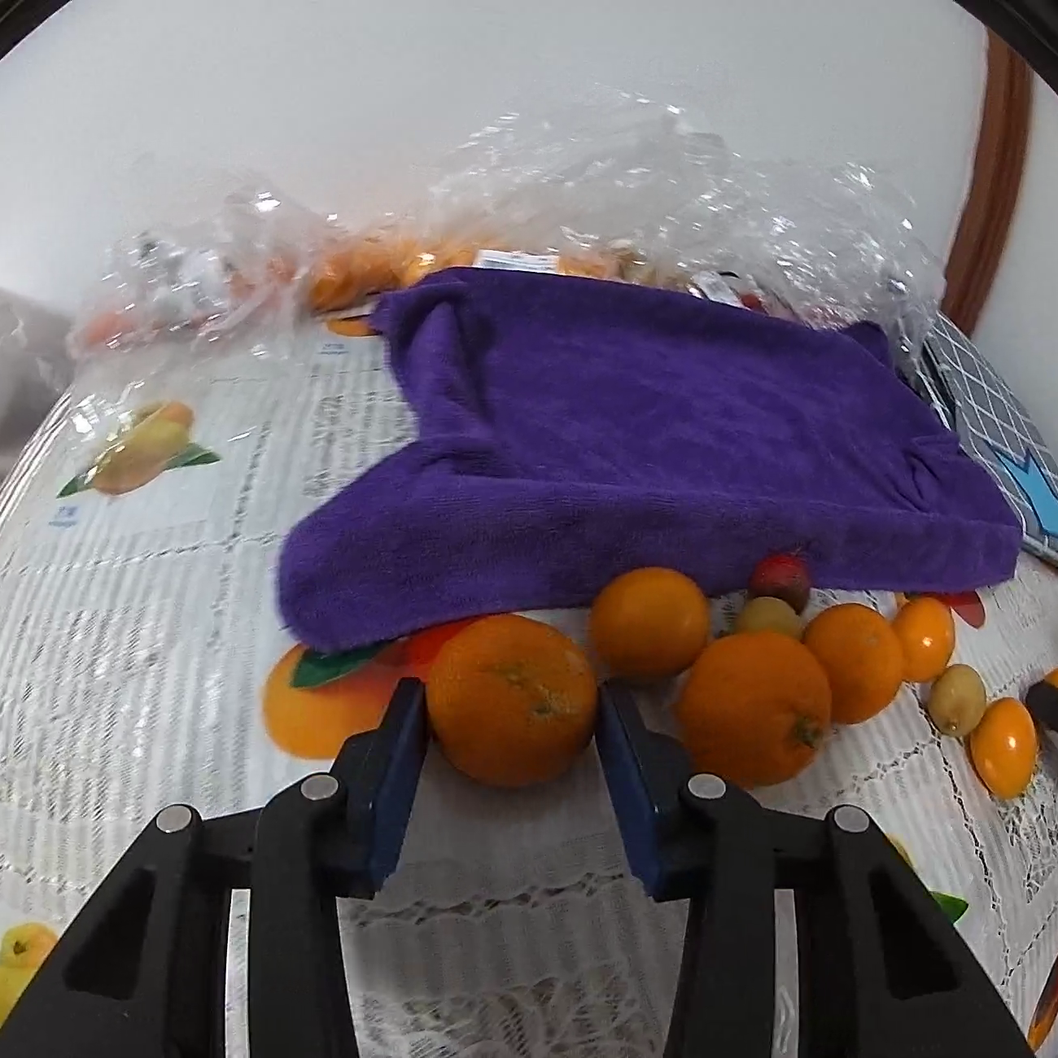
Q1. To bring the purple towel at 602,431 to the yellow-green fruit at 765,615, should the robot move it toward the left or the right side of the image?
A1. right

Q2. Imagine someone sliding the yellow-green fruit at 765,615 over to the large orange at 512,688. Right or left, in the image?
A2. left

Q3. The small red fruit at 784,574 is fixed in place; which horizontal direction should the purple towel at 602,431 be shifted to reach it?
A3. right

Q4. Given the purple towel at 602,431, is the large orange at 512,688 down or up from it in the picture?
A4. down

